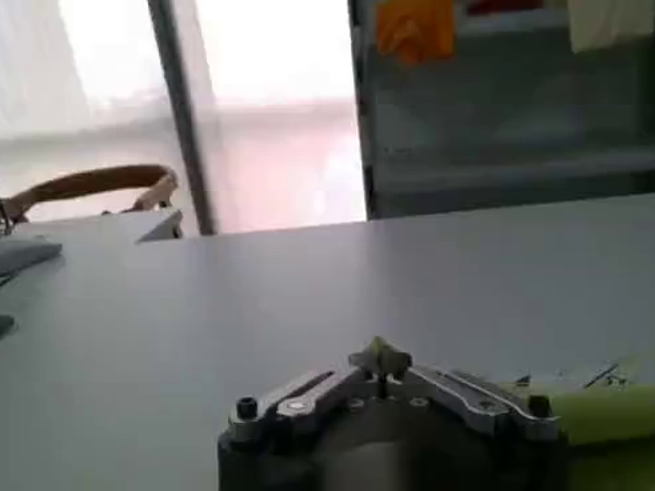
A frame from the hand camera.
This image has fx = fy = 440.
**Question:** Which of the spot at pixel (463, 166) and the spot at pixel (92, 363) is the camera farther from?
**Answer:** the spot at pixel (463, 166)

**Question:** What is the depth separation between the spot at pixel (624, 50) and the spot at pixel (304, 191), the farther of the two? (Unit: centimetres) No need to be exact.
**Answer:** 45 centimeters

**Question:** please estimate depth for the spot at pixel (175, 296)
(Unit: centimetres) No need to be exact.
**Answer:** 46 centimeters

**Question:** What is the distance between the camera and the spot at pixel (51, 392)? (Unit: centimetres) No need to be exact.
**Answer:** 33 centimeters

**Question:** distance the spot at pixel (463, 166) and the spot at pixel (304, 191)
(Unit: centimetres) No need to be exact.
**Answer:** 74 centimeters

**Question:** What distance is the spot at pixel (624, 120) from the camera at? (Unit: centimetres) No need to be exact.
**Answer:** 138 centimeters

